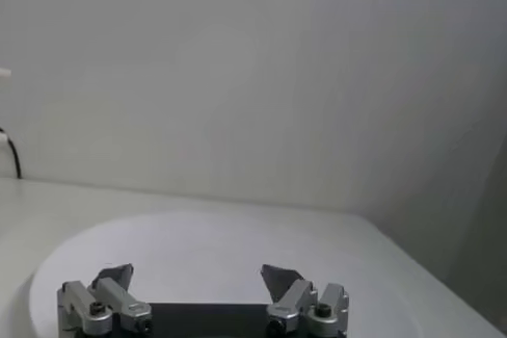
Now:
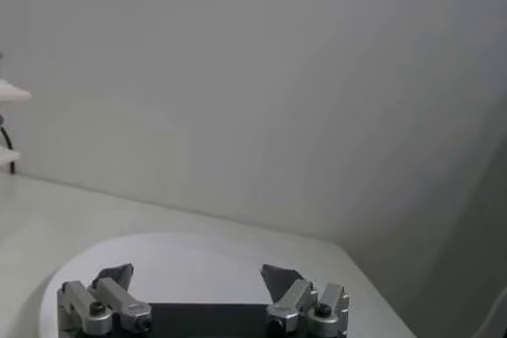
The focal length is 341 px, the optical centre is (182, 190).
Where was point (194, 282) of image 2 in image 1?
[204, 258]
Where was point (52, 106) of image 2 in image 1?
[52, 105]
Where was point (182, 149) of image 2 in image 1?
[185, 133]
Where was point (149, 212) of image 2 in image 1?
[157, 201]
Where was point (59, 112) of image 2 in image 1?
[60, 111]
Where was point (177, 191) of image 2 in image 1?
[185, 178]
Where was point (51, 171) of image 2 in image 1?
[57, 171]
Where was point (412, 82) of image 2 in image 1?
[422, 30]
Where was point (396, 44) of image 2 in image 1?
out of view
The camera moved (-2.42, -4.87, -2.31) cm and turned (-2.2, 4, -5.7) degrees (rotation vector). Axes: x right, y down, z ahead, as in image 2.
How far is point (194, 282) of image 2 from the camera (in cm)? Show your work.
Same point in image 1: (204, 258)
Lens distortion: small
Without the rotation = (204, 258) rotated by (2.2, -4, 5.7) degrees = (174, 245)
Parallax in y = 245 − 282 = -37 px
Pixels from centre = 245 − 190 = 55 px
Depth = (focal length × move down − pixels from centre × move ahead) / parallax = (341 × (-4.87) − 55 × (-2.31)) / (-37) = (-1660.67 − (-127.05)) / (-37) = -1533.62 / (-37) = 41.4 cm
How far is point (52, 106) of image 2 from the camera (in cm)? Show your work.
Same point in image 1: (52, 105)
Lens distortion: small
Without the rotation = (52, 105) rotated by (2.2, -4, 5.7) degrees = (33, 74)
Parallax in y = 74 − 106 = -32 px
Pixels from centre = 74 − 190 = -116 px
Depth = (focal length × move down − pixels from centre × move ahead) / parallax = (341 × (-4.87) − (-116) × (-2.31)) / (-32) = (-1660.67 − 267.96) / (-32) = -1928.63 / (-32) = 60.3 cm
